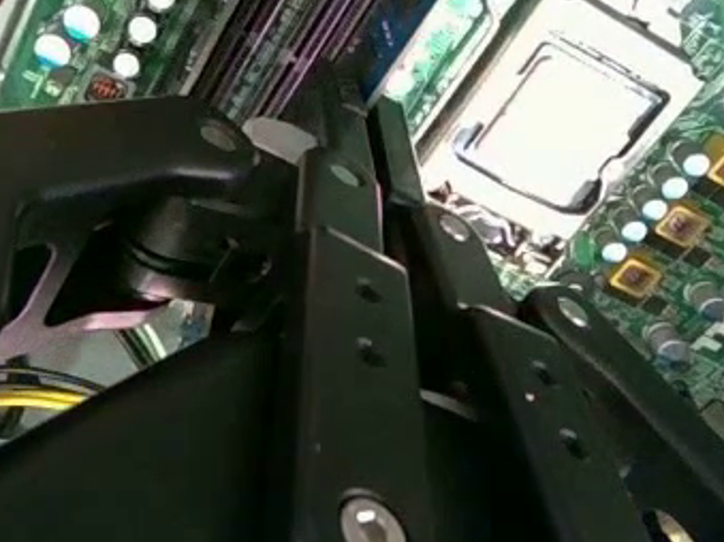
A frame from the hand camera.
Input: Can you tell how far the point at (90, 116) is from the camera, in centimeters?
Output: Roughly 10.0 cm.
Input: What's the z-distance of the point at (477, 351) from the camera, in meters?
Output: Roughly 0.099 m.
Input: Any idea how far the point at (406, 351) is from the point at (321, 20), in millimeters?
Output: Roughly 112 mm.
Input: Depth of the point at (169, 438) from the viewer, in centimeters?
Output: Roughly 7.3 cm.
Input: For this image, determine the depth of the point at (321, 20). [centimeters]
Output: Roughly 18.0 cm.
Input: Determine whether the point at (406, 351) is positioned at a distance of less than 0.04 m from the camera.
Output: No.
